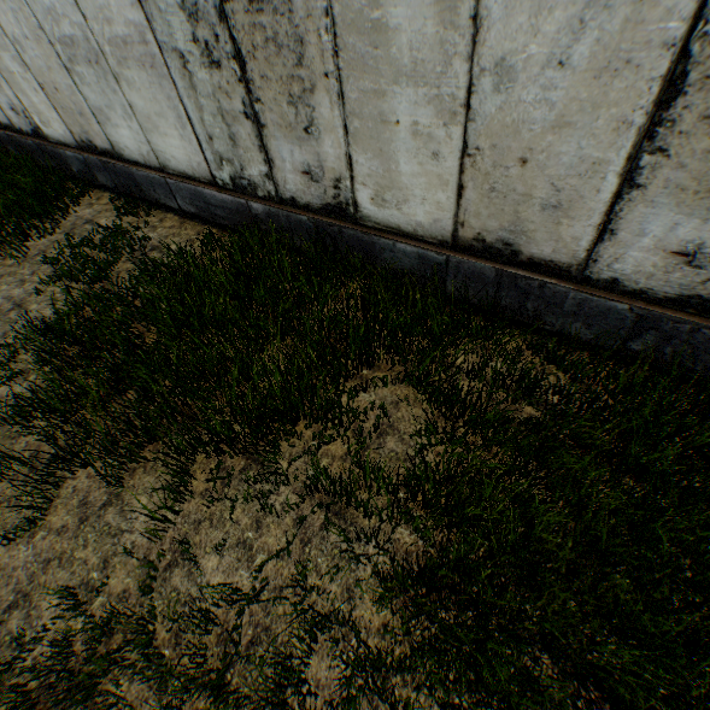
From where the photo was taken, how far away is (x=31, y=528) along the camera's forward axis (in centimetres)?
368

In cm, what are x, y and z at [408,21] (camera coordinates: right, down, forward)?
(39, -249, 286)

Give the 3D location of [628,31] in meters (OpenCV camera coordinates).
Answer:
(1.63, -1.92, 2.32)

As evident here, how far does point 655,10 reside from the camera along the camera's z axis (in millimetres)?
2209

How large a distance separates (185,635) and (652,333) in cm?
480

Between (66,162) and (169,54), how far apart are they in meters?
5.14

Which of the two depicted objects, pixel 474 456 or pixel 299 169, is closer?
pixel 474 456

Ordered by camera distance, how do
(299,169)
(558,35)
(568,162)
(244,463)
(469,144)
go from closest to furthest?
1. (558,35)
2. (568,162)
3. (469,144)
4. (244,463)
5. (299,169)

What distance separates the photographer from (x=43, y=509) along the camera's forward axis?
375cm

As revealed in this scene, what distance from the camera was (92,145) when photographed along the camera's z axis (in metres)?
6.73

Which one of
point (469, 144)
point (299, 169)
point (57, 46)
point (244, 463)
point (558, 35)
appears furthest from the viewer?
point (57, 46)

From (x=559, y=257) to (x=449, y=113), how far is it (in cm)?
161

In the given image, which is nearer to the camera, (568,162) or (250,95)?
(568,162)

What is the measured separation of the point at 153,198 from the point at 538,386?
697 centimetres

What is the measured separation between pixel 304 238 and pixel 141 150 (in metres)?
3.20

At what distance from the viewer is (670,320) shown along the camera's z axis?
344cm

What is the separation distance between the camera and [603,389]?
144 inches

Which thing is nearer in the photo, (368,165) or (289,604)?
(289,604)

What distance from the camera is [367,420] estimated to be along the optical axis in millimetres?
4026

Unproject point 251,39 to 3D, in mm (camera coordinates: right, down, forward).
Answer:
(-992, -3017, 3633)

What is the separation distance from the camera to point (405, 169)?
3779 mm

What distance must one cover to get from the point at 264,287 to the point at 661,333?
4.29 meters

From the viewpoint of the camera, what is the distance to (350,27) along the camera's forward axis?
3101 millimetres
